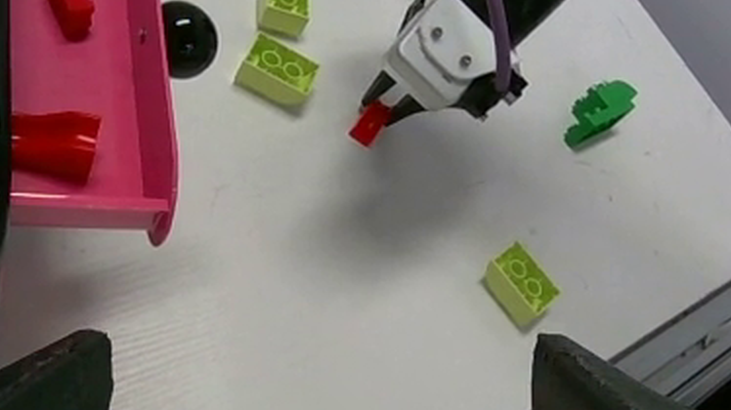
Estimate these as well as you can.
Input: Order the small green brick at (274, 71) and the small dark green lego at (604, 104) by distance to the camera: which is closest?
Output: small green brick
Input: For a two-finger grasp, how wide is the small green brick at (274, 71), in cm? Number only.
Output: 4.8
